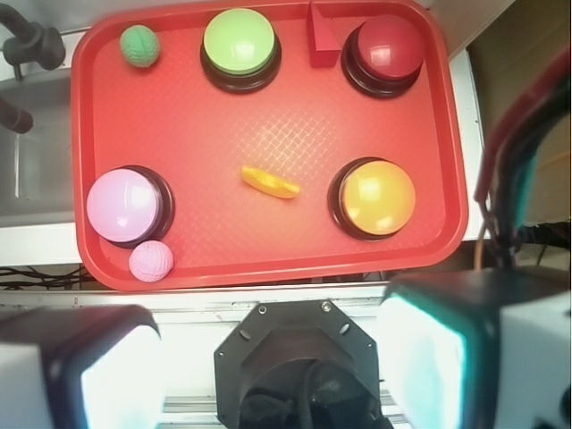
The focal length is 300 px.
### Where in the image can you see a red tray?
(451, 152)

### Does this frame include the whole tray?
Yep

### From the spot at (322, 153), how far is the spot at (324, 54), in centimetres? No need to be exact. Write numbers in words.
Ten centimetres

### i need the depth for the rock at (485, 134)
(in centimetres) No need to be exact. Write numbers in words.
Not in the image

